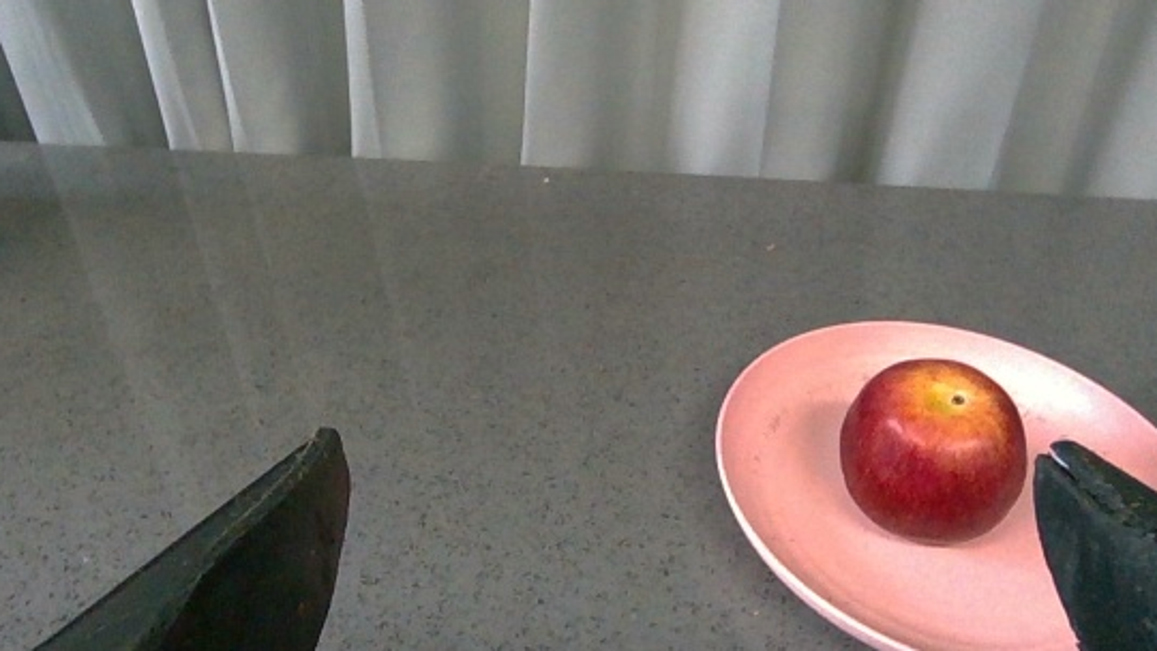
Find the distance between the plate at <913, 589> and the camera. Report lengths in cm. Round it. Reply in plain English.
The plate at <913, 589> lies at roughly 37 centimetres from the camera.
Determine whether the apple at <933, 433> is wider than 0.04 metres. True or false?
True.
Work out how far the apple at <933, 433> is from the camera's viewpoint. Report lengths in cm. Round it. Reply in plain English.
In camera coordinates, the apple at <933, 433> has a depth of 36 centimetres.
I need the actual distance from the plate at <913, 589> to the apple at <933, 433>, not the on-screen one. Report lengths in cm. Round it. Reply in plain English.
The distance from the plate at <913, 589> to the apple at <933, 433> is 7 centimetres.
